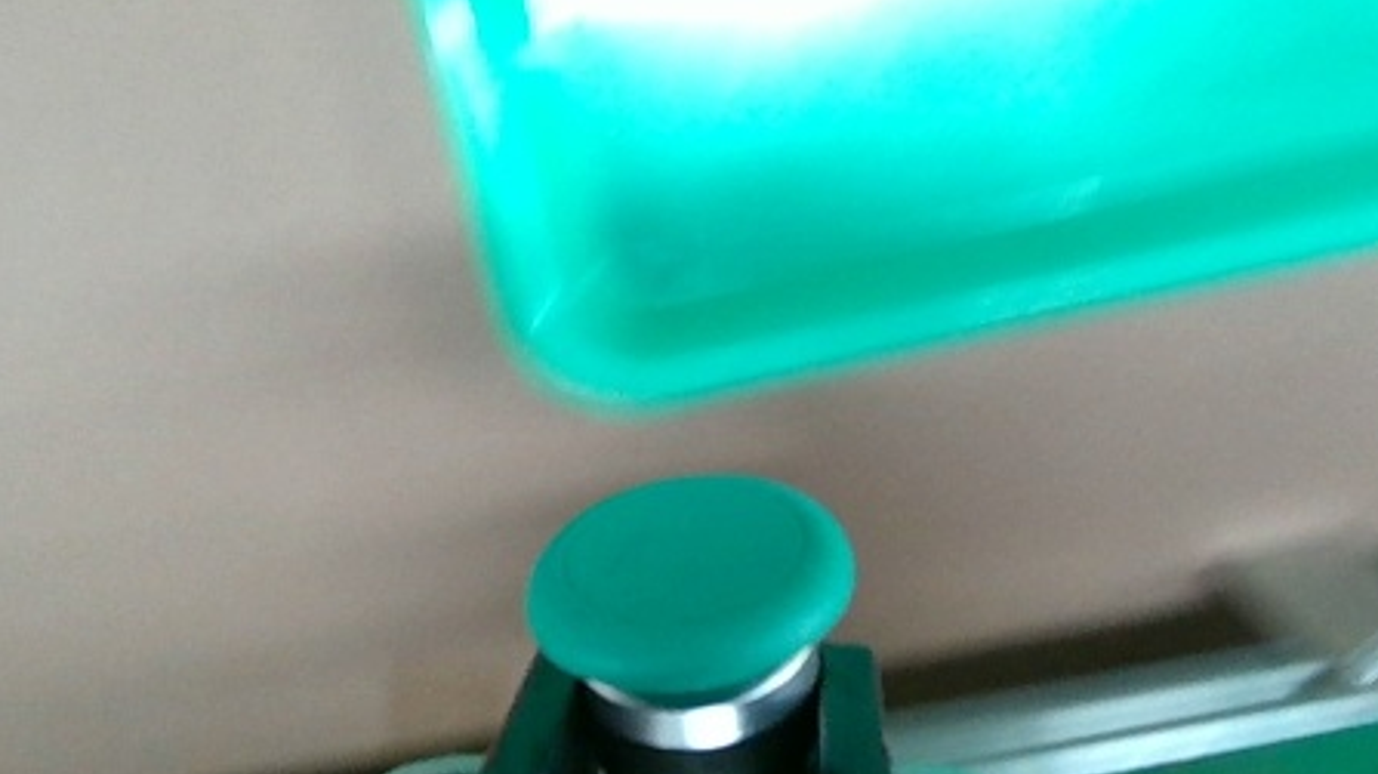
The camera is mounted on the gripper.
Q: Could you tell me the width of the green button at [682, 587]? (Unit: cm)
A: About 3.8 cm, judging by the image.
Q: Compute the depth of the green button at [682, 587] in camera coordinates. (Unit: cm)
A: The depth is 13.9 cm.
